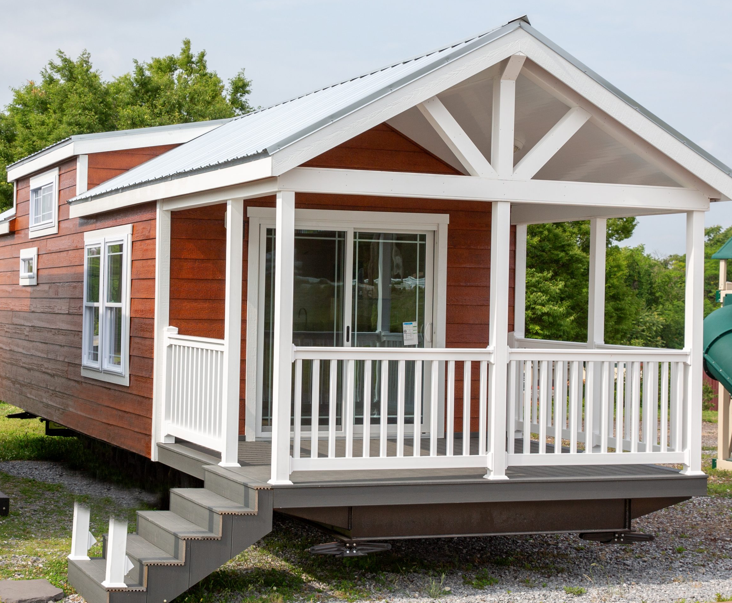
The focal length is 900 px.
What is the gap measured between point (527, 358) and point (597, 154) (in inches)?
85.6

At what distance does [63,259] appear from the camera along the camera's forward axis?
36.5ft

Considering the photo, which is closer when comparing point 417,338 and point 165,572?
point 165,572

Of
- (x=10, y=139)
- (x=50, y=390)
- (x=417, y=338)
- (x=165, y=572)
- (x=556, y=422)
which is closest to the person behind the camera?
(x=165, y=572)

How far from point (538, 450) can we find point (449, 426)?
1546 millimetres

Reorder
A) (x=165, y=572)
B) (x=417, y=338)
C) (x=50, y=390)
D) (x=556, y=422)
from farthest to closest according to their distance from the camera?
(x=50, y=390), (x=417, y=338), (x=556, y=422), (x=165, y=572)

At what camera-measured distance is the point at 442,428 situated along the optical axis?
8.67 m

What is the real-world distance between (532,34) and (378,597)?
4.18 m

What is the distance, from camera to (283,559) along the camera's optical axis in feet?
24.5

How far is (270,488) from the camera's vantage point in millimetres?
5918

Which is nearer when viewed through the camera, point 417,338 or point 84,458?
point 417,338

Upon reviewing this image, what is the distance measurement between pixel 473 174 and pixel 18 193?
9.41 meters

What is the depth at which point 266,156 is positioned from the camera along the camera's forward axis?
19.2 feet

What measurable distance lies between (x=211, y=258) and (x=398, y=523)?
329cm

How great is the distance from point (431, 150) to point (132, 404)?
381cm

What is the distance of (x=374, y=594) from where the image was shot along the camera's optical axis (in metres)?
6.53

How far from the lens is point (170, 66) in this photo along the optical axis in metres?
31.0

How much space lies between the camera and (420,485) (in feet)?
20.2

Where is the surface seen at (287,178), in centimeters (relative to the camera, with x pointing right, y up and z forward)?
(-52, 81, 597)

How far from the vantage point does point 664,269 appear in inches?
1641

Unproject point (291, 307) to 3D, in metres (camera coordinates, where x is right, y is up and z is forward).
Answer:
(-0.49, -0.04, 5.97)

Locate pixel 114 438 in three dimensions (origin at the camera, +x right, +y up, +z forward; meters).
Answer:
(-2.58, -1.41, 9.23)
